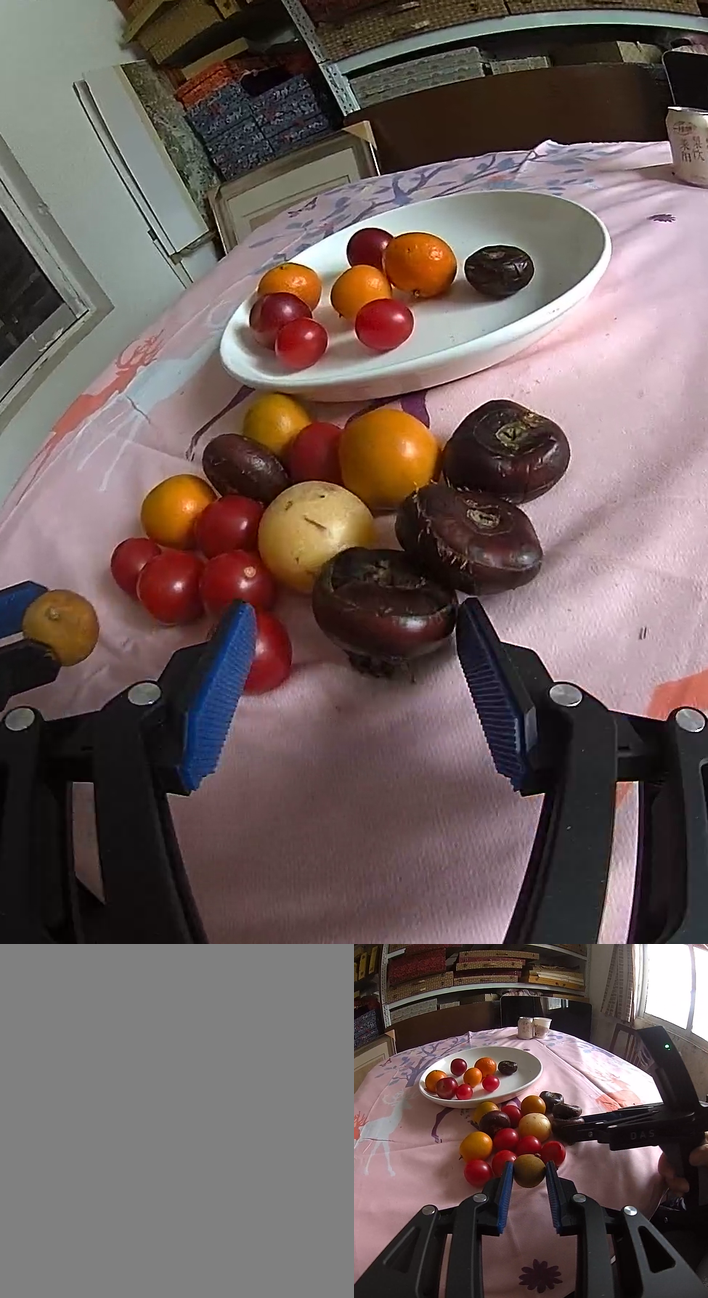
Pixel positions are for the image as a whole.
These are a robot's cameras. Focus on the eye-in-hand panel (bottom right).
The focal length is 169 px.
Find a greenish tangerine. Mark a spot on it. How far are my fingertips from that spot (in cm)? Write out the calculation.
Where the fingertips would meet: pixel (528, 1169), depth: about 13.1 cm
Greenish tangerine: pixel (529, 1171), depth: about 12.1 cm
Ahead = object depth - fingertip depth = 12.1 - 13.1 = -1.0 cm
Right of the fingertips: about 0.1 cm
Down from the fingertips: about -0.1 cm
Distance = sqrt(ahead^2 + right^2 + down^2) = sqrt((-1.0)^2 + 0.1^2 + (-0.1)^2) = 1.0 cm
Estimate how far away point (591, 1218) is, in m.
0.06
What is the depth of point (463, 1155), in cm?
18.0
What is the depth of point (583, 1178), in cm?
18.0
